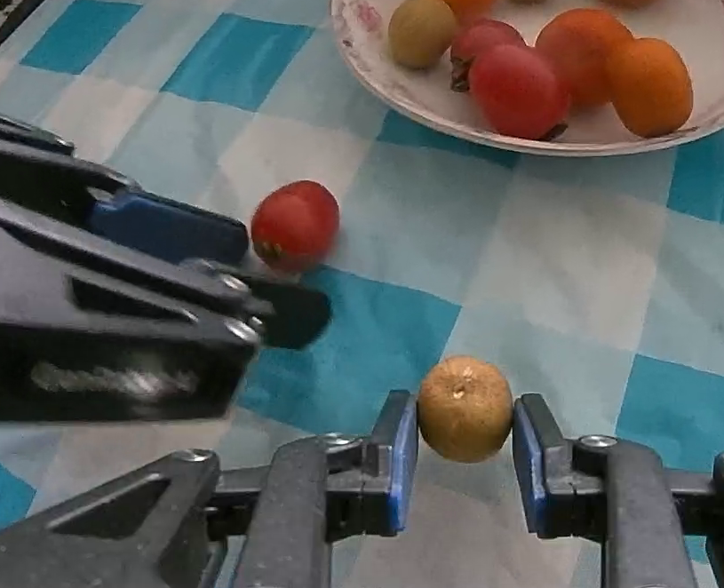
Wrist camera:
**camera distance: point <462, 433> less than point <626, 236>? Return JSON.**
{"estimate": true}

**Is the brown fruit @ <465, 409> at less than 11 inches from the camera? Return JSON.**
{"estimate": true}

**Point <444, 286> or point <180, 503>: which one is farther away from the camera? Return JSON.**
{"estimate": "point <444, 286>"}

